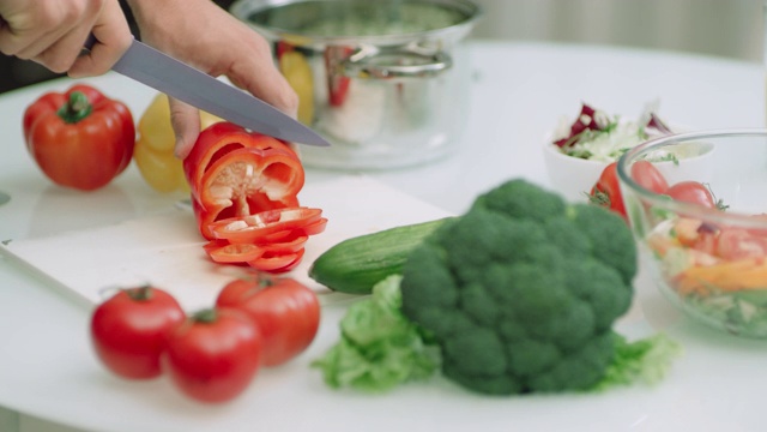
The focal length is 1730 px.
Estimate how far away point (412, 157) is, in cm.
149.5
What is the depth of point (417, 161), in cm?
150.2
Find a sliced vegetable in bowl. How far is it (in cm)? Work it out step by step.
Location: (608, 147)
Opposite edges: (544, 155), (710, 147)
Span in pixels = √((710 - 544)² + (155 - 147)²) = 166 px
Actual span ≈ 13.1 cm
Depth = focal length · actual span / span in pixels = 1730 · 13.1 / 166 = 136.5 cm
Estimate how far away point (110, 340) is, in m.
1.07
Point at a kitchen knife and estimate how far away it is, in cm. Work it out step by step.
Location: (210, 95)
Opposite edges: (88, 40), (327, 145)
Span in pixels = √((327 - 88)² + (145 - 40)²) = 261 px
Actual span ≈ 19.9 cm
Depth = focal length · actual span / span in pixels = 1730 · 19.9 / 261 = 131.9 cm
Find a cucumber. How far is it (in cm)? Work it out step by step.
Location: (369, 257)
Opposite edges: (316, 281), (450, 219)
Span in pixels = √((450 - 316)² + (281 - 219)²) = 148 px
Actual span ≈ 10.2 cm
Depth = focal length · actual span / span in pixels = 1730 · 10.2 / 148 = 119.2 cm
